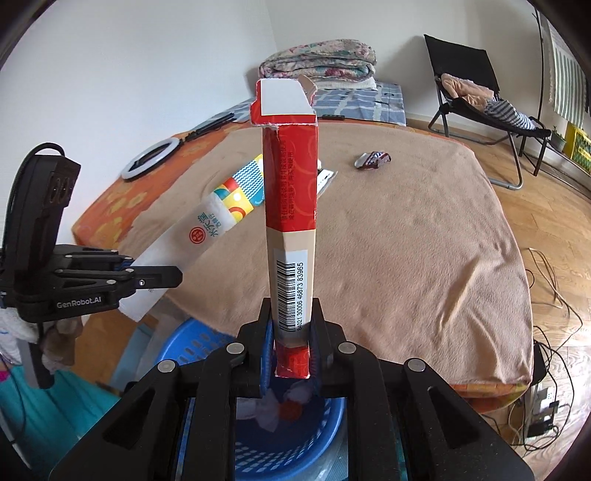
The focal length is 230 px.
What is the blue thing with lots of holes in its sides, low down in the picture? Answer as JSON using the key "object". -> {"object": "plastic basket"}
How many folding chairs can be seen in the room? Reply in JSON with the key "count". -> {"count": 1}
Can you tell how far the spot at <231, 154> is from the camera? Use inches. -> 19.3
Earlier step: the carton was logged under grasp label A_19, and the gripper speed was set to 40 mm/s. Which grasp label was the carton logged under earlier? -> The carton was logged under grasp label A_19.
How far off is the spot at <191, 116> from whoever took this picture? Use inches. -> 37.4
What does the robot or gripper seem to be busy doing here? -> Picking up a narrow carton
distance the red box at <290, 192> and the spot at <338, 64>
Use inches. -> 54.8
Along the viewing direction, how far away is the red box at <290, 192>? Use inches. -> 2.7
